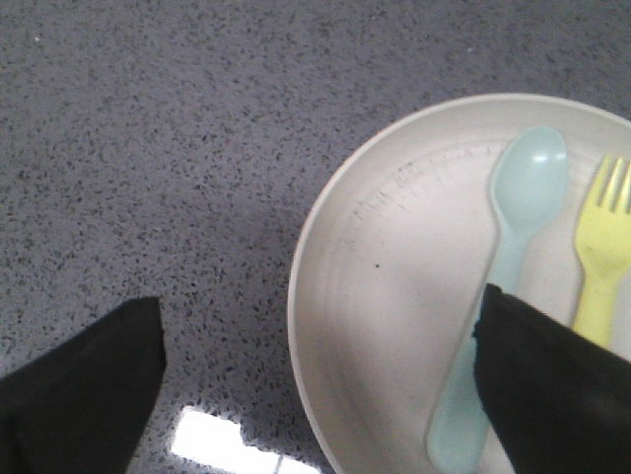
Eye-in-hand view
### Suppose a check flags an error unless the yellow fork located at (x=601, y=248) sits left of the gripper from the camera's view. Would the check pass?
no

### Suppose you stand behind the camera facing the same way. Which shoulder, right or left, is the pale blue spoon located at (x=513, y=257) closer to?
right

